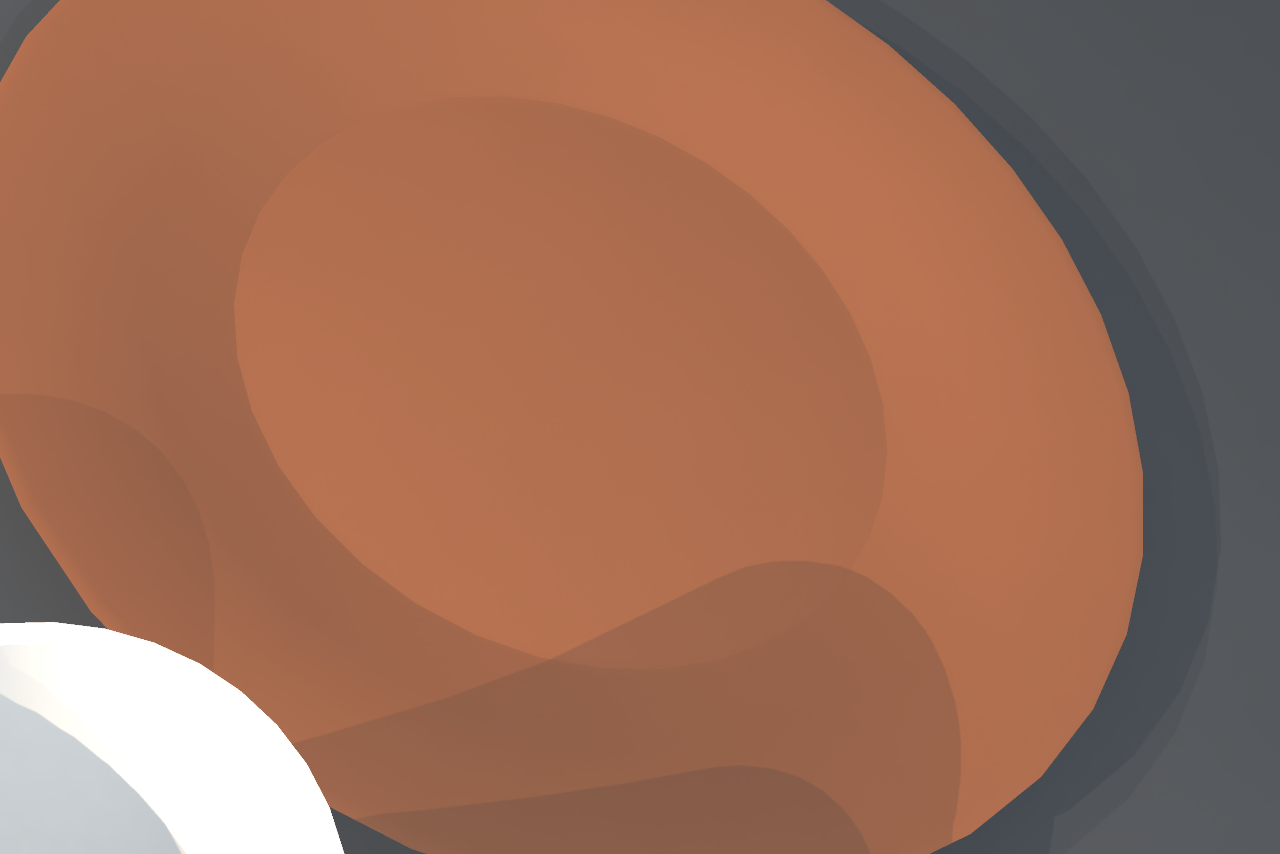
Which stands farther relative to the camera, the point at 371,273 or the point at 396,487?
the point at 371,273

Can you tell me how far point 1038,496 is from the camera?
430 mm

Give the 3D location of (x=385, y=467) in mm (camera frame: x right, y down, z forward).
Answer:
(-52, 8, 384)

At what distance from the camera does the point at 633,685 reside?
37.6 centimetres

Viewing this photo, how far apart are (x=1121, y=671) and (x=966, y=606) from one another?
1.90 inches

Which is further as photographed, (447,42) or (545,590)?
(447,42)

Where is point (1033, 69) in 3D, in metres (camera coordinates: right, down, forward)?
(0.113, -0.103, 0.544)

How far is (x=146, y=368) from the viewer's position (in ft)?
1.21

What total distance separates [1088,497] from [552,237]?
0.14 m

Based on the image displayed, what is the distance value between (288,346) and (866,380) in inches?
5.44

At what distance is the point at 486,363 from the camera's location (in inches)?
16.08

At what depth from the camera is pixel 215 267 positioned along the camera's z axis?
1.293 feet

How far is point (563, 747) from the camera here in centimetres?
35.6

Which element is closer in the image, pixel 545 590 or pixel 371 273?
pixel 545 590

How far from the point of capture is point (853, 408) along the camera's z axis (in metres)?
0.44

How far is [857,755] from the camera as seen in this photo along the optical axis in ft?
1.23

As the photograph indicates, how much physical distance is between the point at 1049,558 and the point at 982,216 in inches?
3.82

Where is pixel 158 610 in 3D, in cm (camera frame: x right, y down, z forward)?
(-8.4, 3.2, 33.1)

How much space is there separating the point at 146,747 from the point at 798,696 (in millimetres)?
167

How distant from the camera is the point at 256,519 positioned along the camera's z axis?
363mm

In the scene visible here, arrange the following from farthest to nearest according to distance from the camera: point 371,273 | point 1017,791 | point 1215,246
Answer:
point 1215,246
point 371,273
point 1017,791

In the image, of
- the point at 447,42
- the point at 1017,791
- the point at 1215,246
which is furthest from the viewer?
the point at 1215,246

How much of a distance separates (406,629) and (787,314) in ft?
0.44
